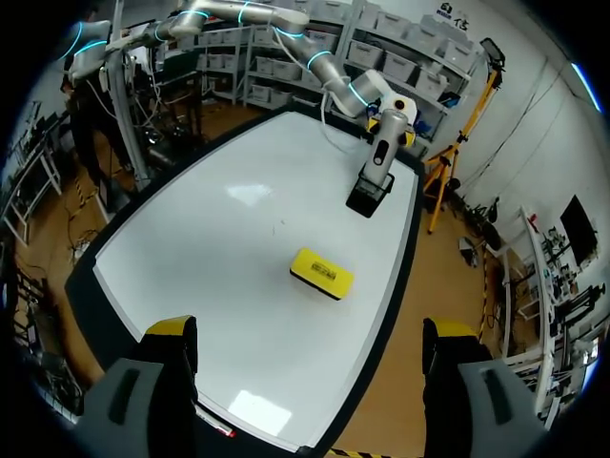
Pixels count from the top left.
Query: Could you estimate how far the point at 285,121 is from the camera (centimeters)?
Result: 67.4 cm
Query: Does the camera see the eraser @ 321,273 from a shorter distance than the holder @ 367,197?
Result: yes
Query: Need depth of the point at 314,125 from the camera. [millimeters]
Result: 696 mm
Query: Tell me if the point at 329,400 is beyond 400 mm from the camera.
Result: no
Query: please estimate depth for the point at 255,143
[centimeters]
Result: 56.1 cm
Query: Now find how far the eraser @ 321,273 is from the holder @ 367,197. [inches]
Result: 8.4 in
